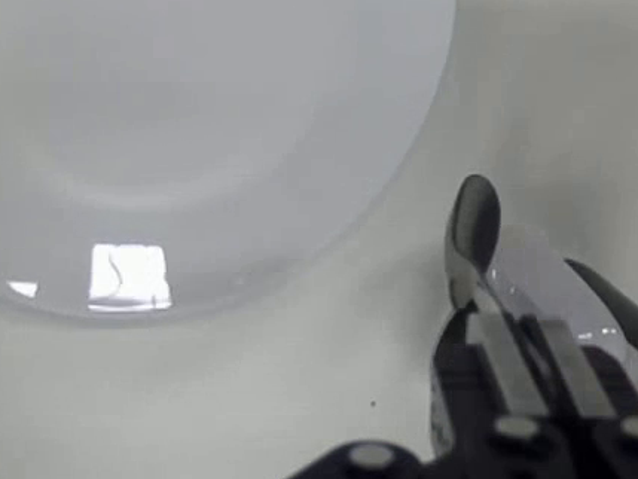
The surface at column 600, row 125 is it farther from camera than the surface at column 78, row 235? (Y/N)
Y
The surface at column 3, row 33 is it farther from camera than the surface at column 149, row 341? (Y/N)
N
Guess how far the surface at column 289, row 389 is from the lens. Use a full sentence.
The camera sees the surface at column 289, row 389 at a depth of 39.5 cm.
Depth estimate for the surface at column 145, row 322, please. Use a full sentence.
The camera is separated from the surface at column 145, row 322 by 35.7 cm.
Give me the range from the camera to the surface at column 274, row 185. Use a full sentence.
Looking through the camera, the surface at column 274, row 185 is about 34.4 cm away.
How far from the surface at column 3, row 33 is the surface at column 274, row 185? Use a full sentence.
As the crow flies, the surface at column 274, row 185 to the surface at column 3, row 33 is 10.0 cm.
